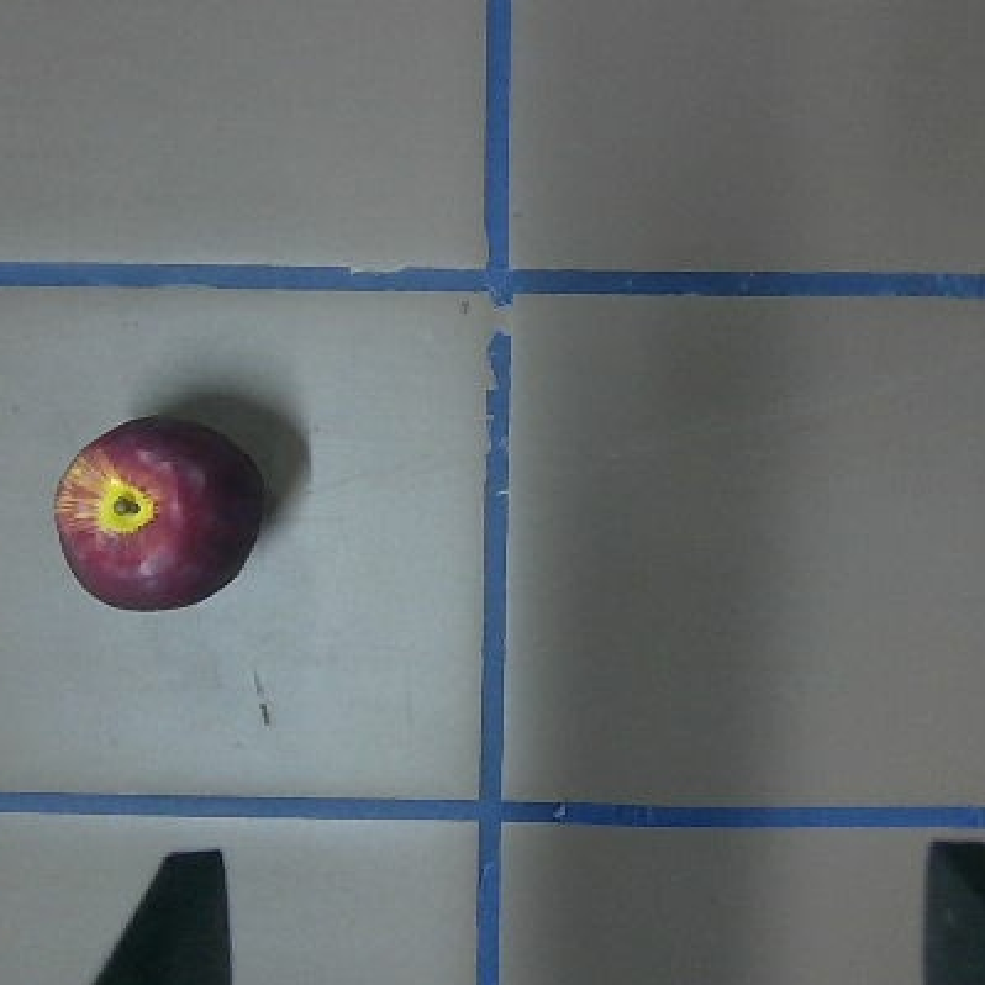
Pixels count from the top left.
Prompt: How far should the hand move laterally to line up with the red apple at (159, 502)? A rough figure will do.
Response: left: 13 cm

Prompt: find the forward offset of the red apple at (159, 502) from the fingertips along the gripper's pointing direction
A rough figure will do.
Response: about 27 cm

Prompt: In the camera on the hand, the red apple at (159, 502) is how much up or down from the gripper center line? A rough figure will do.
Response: up: 1 cm

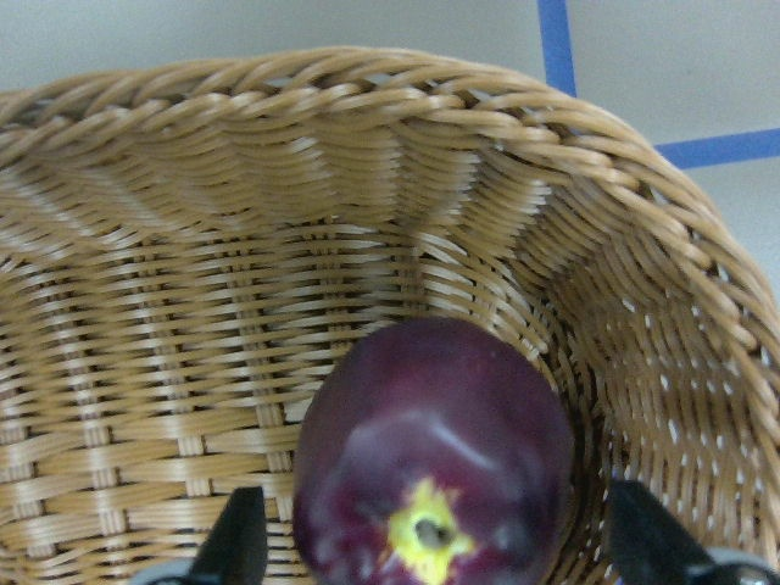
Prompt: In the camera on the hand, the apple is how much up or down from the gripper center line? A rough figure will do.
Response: up: 2 cm

